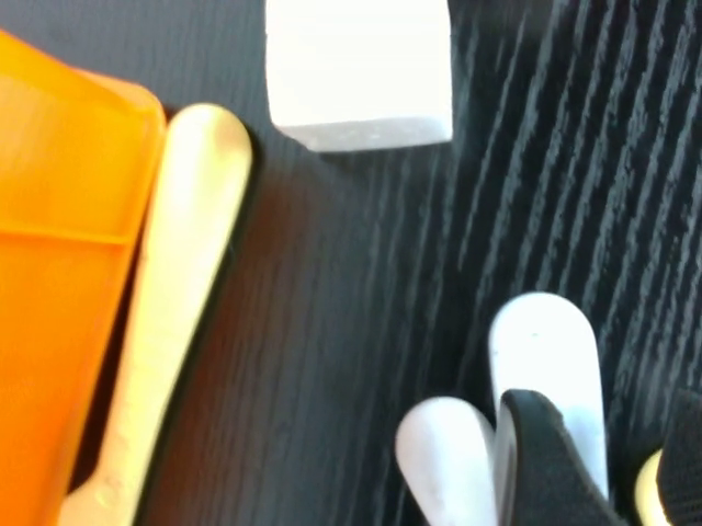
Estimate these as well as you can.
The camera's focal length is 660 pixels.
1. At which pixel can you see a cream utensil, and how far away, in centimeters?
(176, 297), 16 centimeters
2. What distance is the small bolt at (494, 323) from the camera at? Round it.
I can't answer that: there isn't a small bolt in the photo.
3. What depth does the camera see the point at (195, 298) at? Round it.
16 centimeters or so.
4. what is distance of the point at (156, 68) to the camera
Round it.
The point at (156, 68) sits about 18 centimeters away.
